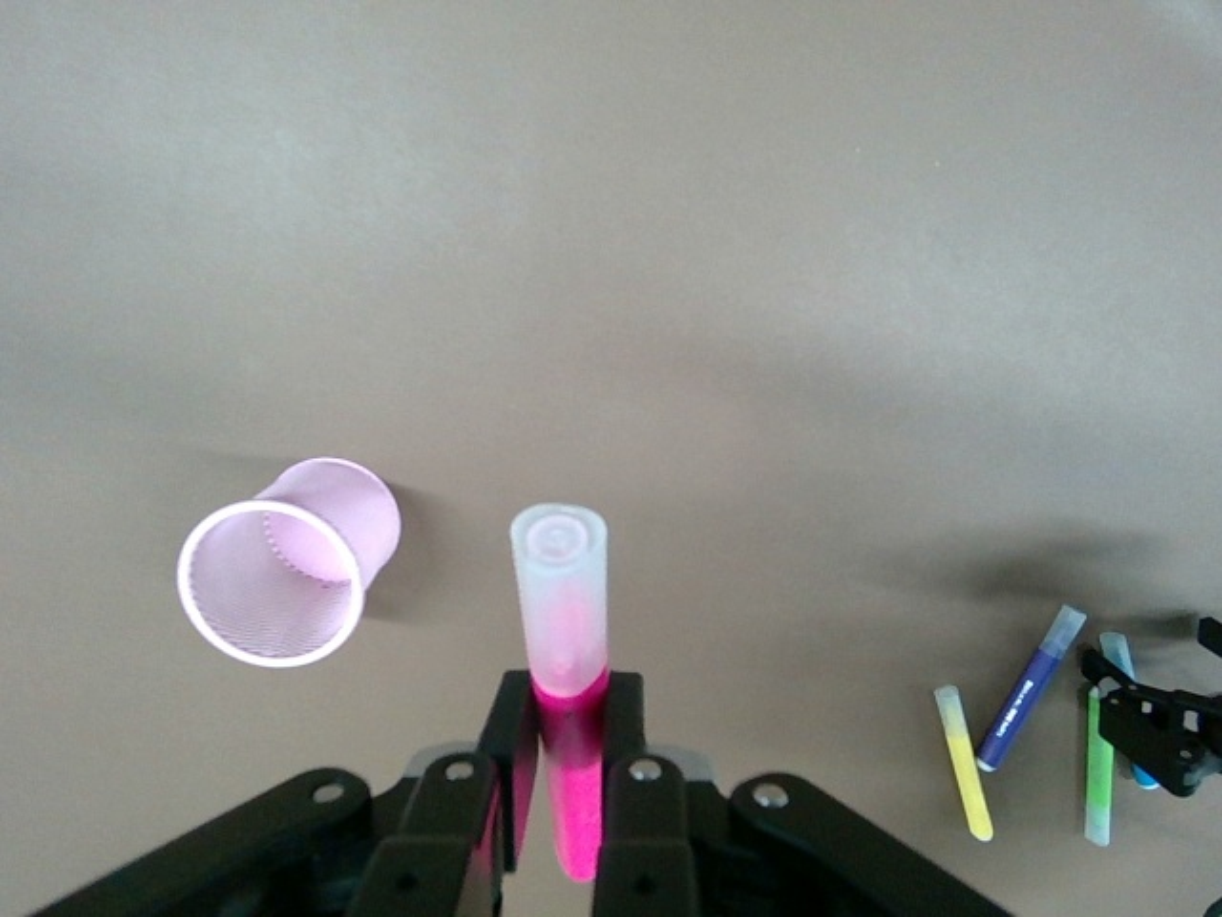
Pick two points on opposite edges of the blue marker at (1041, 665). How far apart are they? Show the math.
Physical size ≈ 13.0 cm
Endpoints: (982, 767), (1075, 609)
Size in the image = sqrt((1075 - 982)^2 + (767 - 609)^2) = 183 px
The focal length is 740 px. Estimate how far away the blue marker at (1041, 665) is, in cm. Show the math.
Distance = focal length * physical size / size in the image = 740 * 13.0 / 183 = 52.6 cm
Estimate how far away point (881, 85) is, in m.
0.41
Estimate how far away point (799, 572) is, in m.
0.49
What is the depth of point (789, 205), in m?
0.42
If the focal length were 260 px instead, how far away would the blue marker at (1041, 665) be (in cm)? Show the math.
Distance = focal length * physical size / size in the image = 260 * 13.0 / 183 = 18.5 cm
